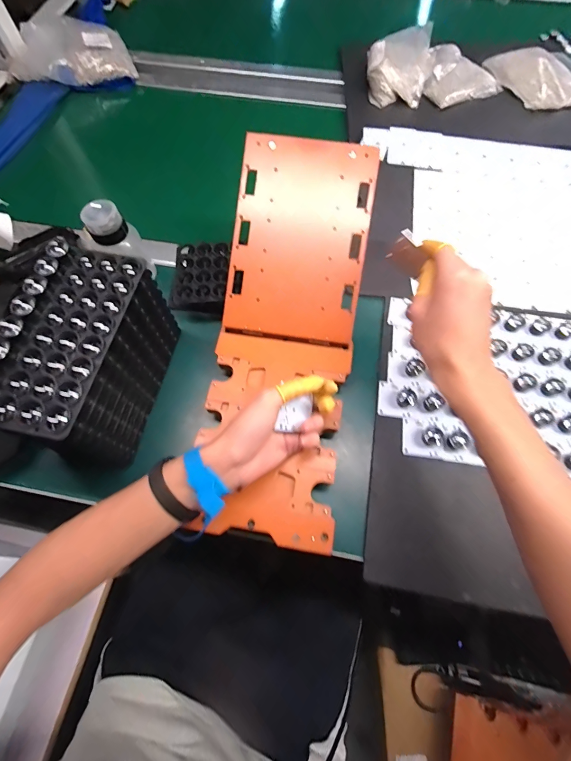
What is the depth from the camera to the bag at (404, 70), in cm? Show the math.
Edge pixels: (412, 26), (412, 108)
True span across the line of sight ≈ 16.1 cm
Apparent span = 108 - 26 = 82 px
Focal length ≈ 340 px
Distance = focal length · true span / apparent span = 340 · 16.1 / 82 = 66.8 cm
